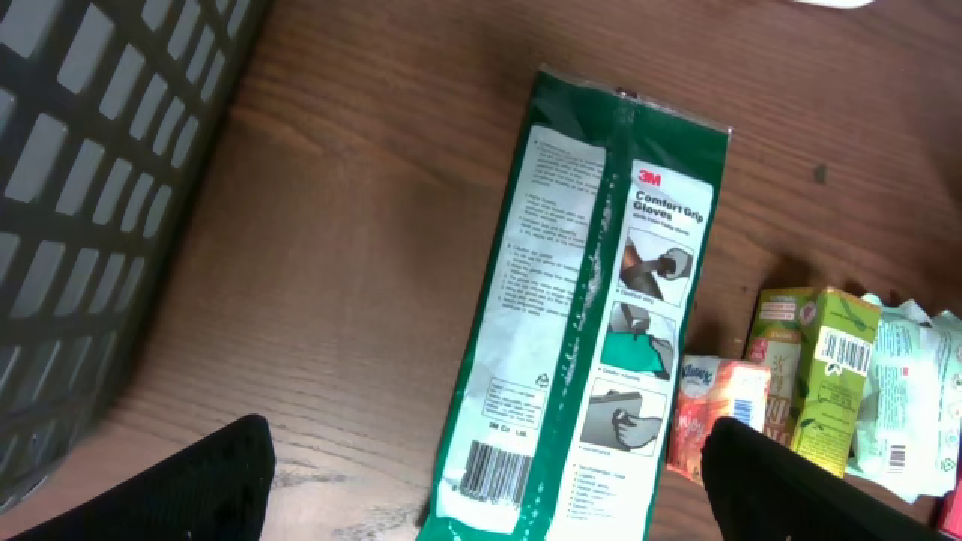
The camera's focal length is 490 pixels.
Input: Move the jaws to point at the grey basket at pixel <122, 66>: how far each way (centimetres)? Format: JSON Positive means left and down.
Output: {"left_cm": 12.5, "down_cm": -6.2}
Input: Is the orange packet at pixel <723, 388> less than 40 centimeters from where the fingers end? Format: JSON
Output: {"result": true}
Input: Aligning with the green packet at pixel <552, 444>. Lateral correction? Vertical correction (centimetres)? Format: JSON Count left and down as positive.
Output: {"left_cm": -4.0, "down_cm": 14.3}
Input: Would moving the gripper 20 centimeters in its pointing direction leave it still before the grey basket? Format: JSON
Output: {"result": false}
